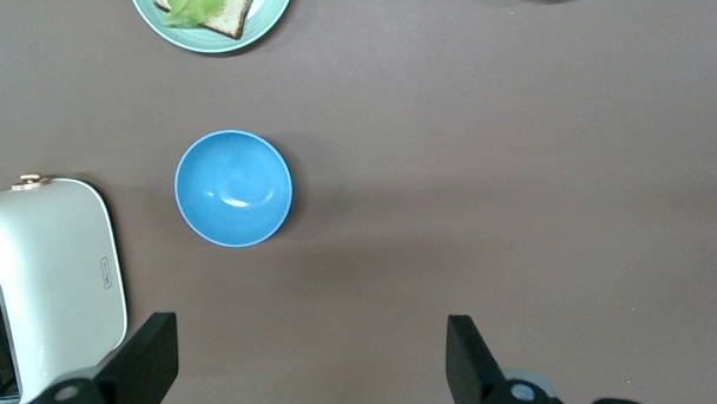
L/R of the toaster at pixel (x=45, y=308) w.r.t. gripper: Left
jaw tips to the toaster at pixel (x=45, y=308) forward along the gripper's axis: 0.267 meters
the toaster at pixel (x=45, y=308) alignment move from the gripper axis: Left 0.280 meters, down 0.115 meters
